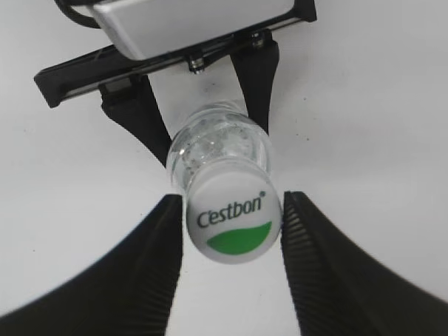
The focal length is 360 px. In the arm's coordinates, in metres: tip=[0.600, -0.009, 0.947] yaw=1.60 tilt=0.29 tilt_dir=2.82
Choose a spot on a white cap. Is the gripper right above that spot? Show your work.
White cap: at (233, 223)
Where the gripper would land: (234, 220)
Offset right in the picture ≈ -0.002 m
Offset up in the picture ≈ 0.001 m
Picture right, in the arm's axes = (cos(yaw), sin(yaw)) = (cos(1.60), sin(1.60)) = (-0.029, 1.000)
Picture up, in the arm's axes = (-sin(yaw), cos(yaw)) = (-1.000, -0.029)
Move = offset right × picture right + offset up × picture up = -0.002 × (-0.029, 1.000) + 0.001 × (-1.000, -0.029) = (-0.001, -0.002) m
Goal = tip + move = (0.600, -0.009) + (-0.001, -0.002) = (0.599, -0.011) m
Length of the move = √((-0.001)² + (-0.002)²) = 0.002 m
Lined up (within 0.02 m)? 0.002 < 0.02, so yes
